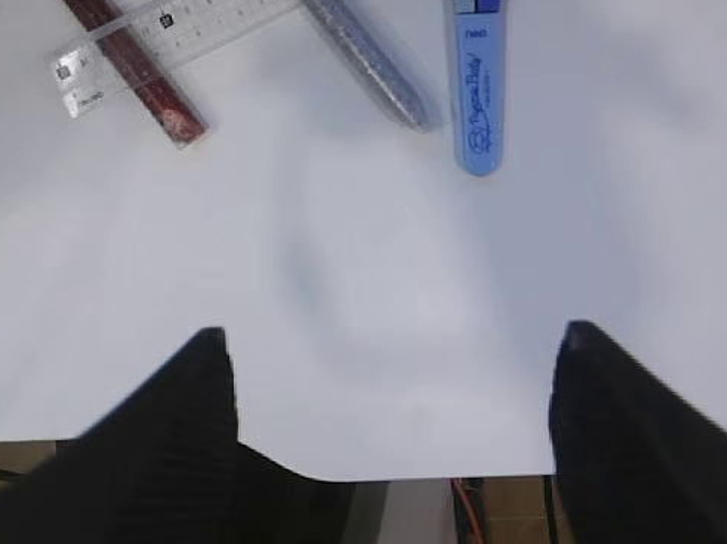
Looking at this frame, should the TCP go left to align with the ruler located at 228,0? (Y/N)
Y
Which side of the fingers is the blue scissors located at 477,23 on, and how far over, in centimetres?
right by 4.1 cm
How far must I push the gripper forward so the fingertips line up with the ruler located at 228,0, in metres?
~0.218 m
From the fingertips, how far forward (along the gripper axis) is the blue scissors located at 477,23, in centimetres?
~21.2 cm
